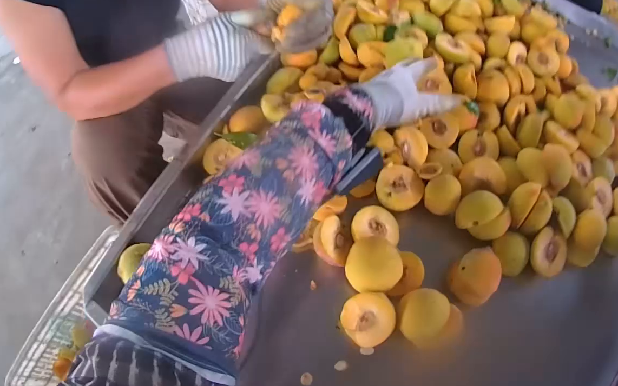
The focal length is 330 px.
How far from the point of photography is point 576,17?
0.664 meters

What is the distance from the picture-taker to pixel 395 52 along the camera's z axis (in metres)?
0.454

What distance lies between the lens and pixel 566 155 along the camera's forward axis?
14.10 inches

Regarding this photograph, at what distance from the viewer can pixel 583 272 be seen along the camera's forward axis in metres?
0.341

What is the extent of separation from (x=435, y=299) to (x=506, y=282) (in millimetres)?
113

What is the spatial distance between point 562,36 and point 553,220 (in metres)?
0.394

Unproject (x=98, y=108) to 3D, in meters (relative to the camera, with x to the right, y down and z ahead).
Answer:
(-0.304, -0.118, 0.400)

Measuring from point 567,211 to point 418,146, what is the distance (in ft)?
0.771

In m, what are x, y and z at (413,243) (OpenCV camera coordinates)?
(0.144, 0.071, 0.440)

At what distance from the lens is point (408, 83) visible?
1.198 feet

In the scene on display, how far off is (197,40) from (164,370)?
1.204ft

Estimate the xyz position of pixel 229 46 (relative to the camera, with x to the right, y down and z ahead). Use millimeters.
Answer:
(-97, -182, 380)

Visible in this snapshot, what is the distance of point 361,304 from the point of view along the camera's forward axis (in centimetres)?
33.6

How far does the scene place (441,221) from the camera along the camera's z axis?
1.431 ft

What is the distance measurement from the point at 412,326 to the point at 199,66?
15.82 inches

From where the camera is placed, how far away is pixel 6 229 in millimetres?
902

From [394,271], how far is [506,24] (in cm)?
49.4

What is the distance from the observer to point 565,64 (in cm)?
45.7
